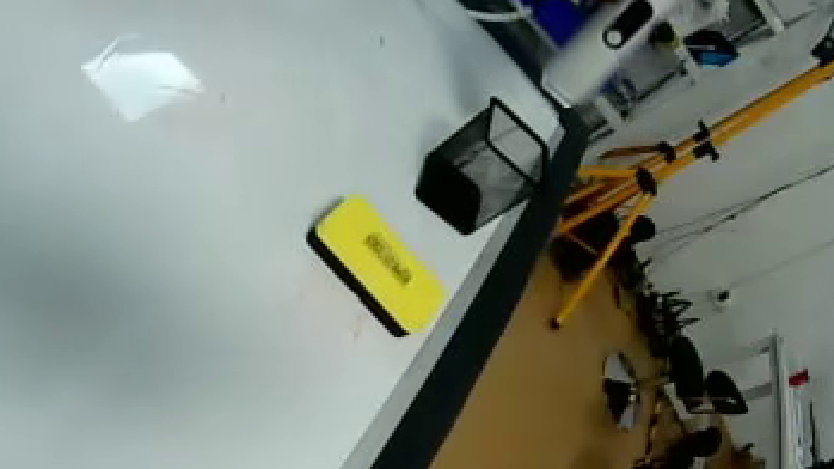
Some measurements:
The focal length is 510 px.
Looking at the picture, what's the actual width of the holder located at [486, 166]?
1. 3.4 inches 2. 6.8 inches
1
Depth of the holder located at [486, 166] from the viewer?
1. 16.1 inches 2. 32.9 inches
1
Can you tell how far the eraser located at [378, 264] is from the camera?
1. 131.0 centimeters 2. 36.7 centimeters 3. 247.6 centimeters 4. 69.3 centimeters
2
